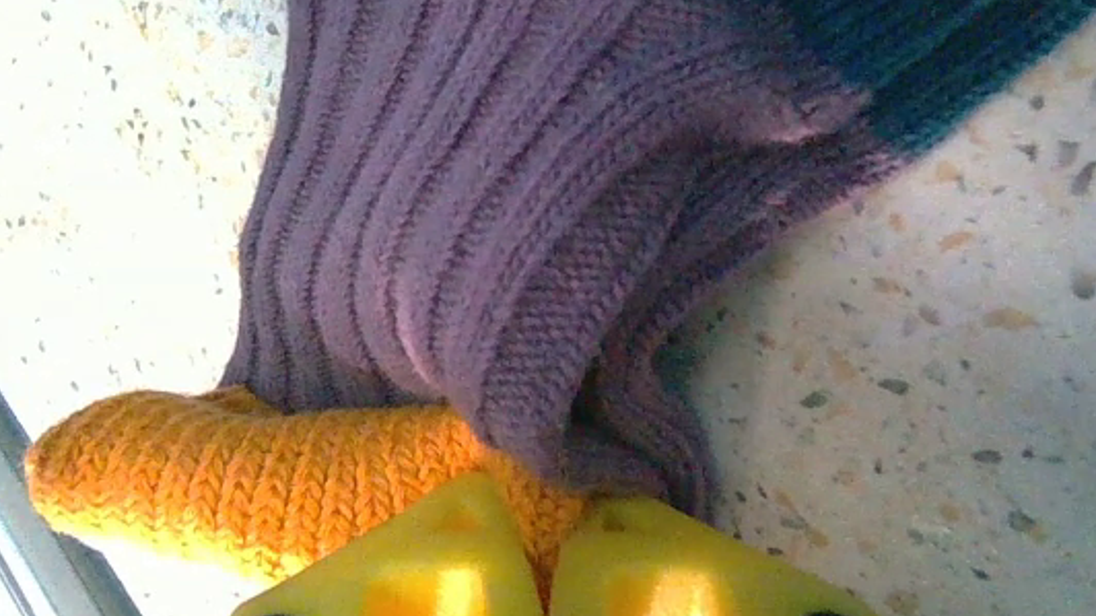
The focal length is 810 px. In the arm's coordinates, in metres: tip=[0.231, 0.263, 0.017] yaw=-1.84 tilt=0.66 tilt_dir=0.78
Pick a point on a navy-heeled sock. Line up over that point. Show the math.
Navy-heeled sock: at (497, 137)
Going straight down, the gripper lands at: (601, 487)
Error right in the picture ≈ -0.003 m
Error up in the picture ≈ 0.045 m
Picture right, in the arm's axes = (cos(yaw), sin(yaw)) = (cos(-1.84), sin(-1.84)) = (-0.266, -0.964)
Picture up, in the arm's axes = (-sin(yaw), cos(yaw)) = (0.964, -0.266)
Move = error right · picture right + error up · picture up = -0.003 · (-0.266, -0.964) + 0.045 · (0.964, -0.266) = (0.044, -0.009) m
Target = tip + move = (0.231, 0.263) + (0.044, -0.009) = (0.275, 0.254) m
Distance to move = √(0.044² + (-0.009)²) = 0.045 m
Already lined up (within 0.02 m)? 0.045 ≥ 0.02, so no
